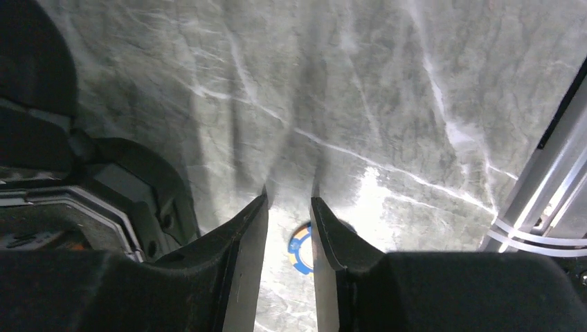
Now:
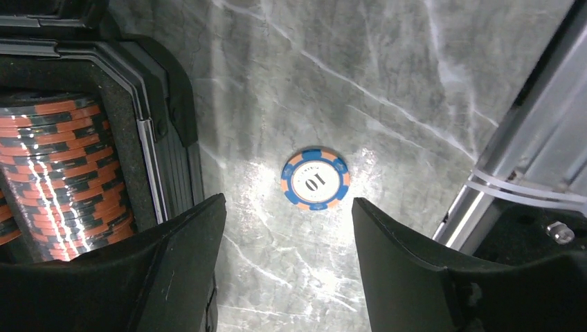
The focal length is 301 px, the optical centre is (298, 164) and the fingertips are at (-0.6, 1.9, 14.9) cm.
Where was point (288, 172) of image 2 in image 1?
[295, 246]
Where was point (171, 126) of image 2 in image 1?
[164, 236]
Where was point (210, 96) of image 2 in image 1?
[203, 182]
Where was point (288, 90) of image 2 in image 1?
[285, 168]
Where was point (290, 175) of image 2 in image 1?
[297, 248]
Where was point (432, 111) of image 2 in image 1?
[443, 172]
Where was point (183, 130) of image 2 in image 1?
[178, 231]
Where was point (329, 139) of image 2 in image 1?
[334, 209]
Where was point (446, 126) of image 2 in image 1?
[460, 185]
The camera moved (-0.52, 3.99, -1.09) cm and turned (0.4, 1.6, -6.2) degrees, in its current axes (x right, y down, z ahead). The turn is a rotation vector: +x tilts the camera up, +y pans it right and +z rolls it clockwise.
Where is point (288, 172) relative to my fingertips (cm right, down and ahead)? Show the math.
Match in image 1: (295, 246)
Lens distortion: small
With the camera's turn undone = (295, 246) rotated by (-0.4, -1.6, 6.2) degrees = (278, 247)
Disparity in y = 247 - 172 = 75 px
Pixels from centre = 247 - 164 = 83 px
Depth = (focal length × move down - pixels from centre × move ahead) / disparity = (301 × 3.99 - 83 × (-1.09)) / 75 = (1200.99 - (-90.47)) / 75 = 1291.46 / 75 = 17.2 cm
Right of the camera = (x - centre x) × depth / focal length = (288 - 298) × 17.2 / 301 = -0.6 cm
Down from the camera = (y - centre y) × depth / focal length = (172 - 164) × 17.2 / 301 = 0.5 cm
Offset = (right, down, depth) - fingertips = (-0.6, 0.5, 17.2) - (-0.6, 1.9, 14.9) = (0.0, -1.4, 2.3) cm
Between the fingers? no
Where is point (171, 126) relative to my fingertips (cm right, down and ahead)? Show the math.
Match in image 1: (164, 236)
Lens distortion: small
With the camera's turn undone = (164, 236) rotated by (-0.4, -1.6, 6.2) degrees = (146, 224)
Disparity in y = 224 - 126 = 98 px
Pixels from centre = 224 - 164 = 60 px
Depth = (focal length × move down - pixels from centre × move ahead) / disparity = (301 × 3.99 - 60 × (-1.09)) / 98 = (1200.99 - (-65.4)) / 98 = 1266.39 / 98 = 12.9 cm
Right of the camera = (x - centre x) × depth / focal length = (171 - 298) × 12.9 / 301 = -5.4 cm
Down from the camera = (y - centre y) × depth / focal length = (126 - 164) × 12.9 / 301 = -1.6 cm
Offset = (right, down, depth) - fingertips = (-5.4, -1.6, 12.9) - (-0.6, 1.9, 14.9) = (-4.8, -3.5, -2.0) cm
Between the fingers? no
